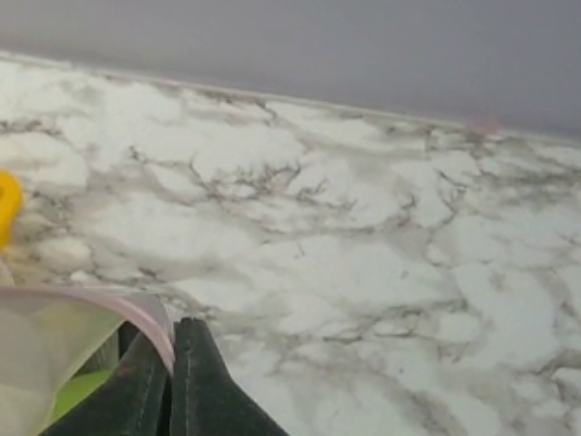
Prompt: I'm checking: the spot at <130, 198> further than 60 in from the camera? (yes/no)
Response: No.

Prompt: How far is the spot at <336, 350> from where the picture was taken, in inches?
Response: Approx. 21.8 in.

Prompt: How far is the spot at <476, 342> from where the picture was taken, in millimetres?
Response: Approx. 583 mm.

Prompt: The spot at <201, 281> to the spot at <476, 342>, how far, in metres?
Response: Approx. 0.220 m.

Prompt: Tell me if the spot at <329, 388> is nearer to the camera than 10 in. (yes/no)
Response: No.

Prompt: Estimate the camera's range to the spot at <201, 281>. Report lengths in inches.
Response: Approx. 22.1 in.

